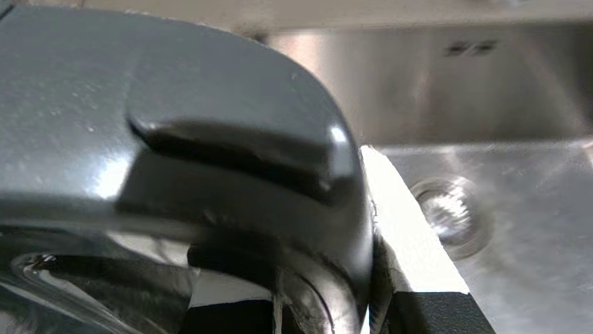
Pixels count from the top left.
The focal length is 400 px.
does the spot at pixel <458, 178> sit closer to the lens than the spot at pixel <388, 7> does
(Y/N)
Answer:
N
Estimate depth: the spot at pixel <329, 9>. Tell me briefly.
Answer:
Approximately 15.7 in.
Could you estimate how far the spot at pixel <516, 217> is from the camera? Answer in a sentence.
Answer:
I'd say 20.7 in.
